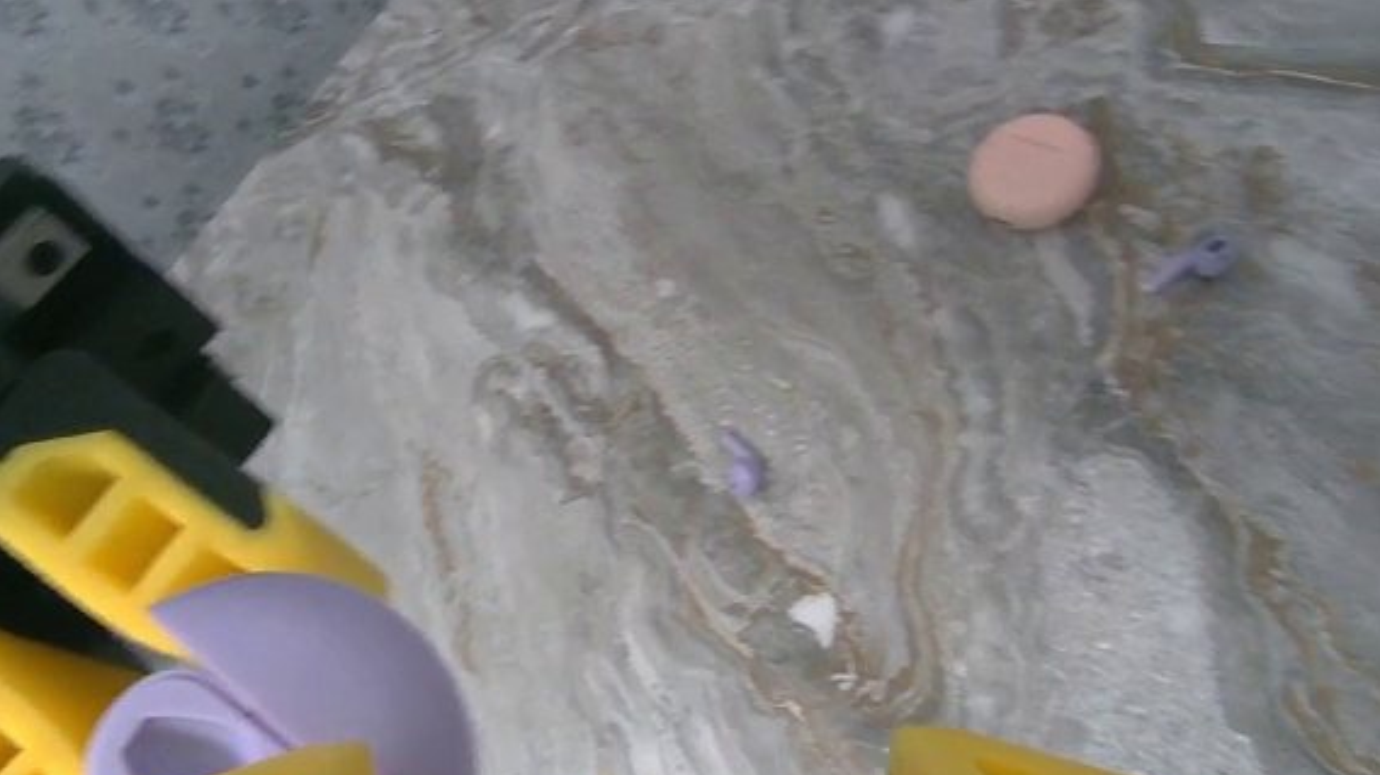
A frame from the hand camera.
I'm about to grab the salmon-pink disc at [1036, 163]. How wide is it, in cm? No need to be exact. 5 centimeters
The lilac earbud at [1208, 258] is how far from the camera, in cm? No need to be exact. 35 centimeters
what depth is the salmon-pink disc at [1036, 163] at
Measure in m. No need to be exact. 0.38 meters
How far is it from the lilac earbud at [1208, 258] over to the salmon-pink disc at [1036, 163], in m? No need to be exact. 0.07 meters
